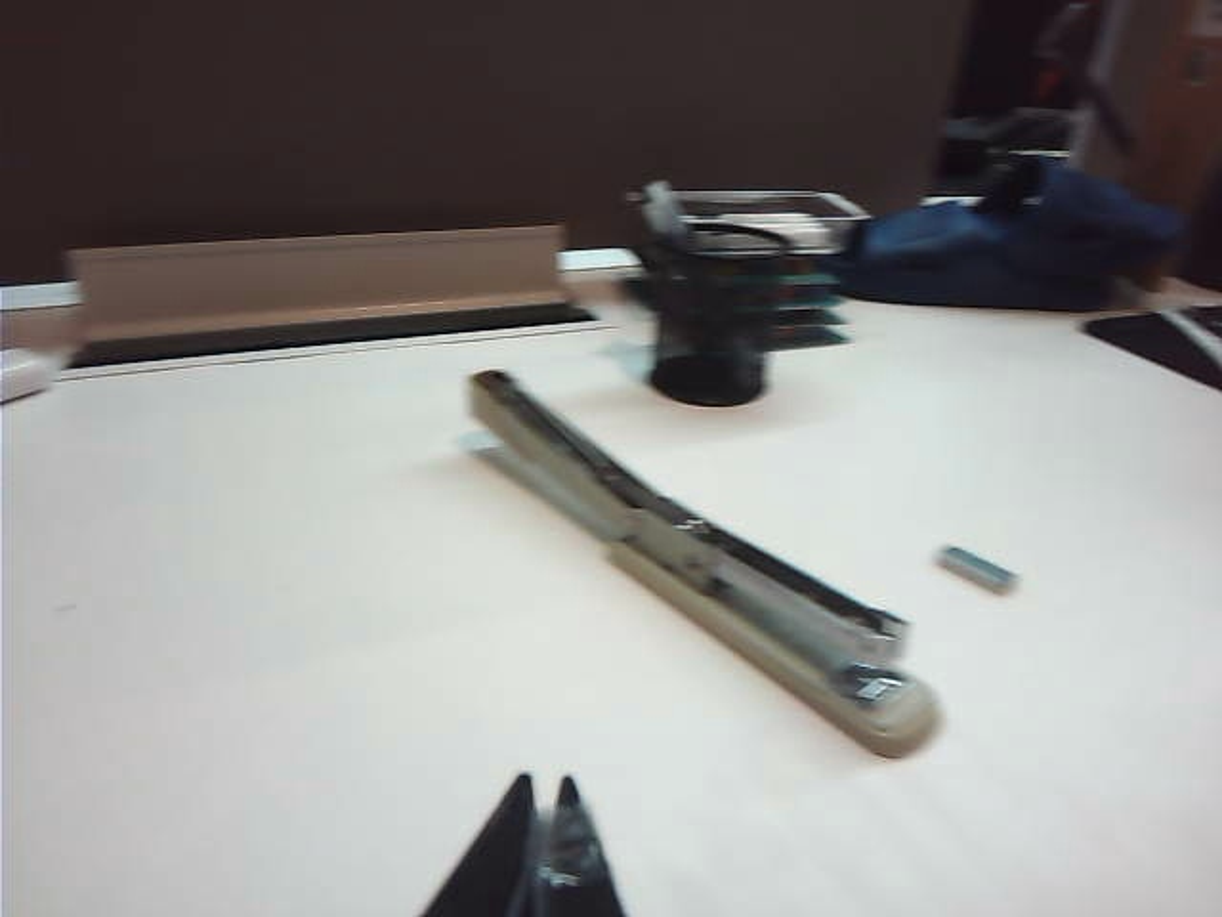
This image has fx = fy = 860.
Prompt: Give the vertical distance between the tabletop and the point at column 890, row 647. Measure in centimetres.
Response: It's 3.2 centimetres up.

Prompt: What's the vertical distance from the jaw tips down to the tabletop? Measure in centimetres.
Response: The drop is 15.7 centimetres.

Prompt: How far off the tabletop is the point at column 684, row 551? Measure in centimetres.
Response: It's 2.2 centimetres up.

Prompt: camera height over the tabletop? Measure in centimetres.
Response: The camera is at 23.6 centimetres.

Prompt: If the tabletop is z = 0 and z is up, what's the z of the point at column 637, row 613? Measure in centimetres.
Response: Its height is 0.0 centimetres.

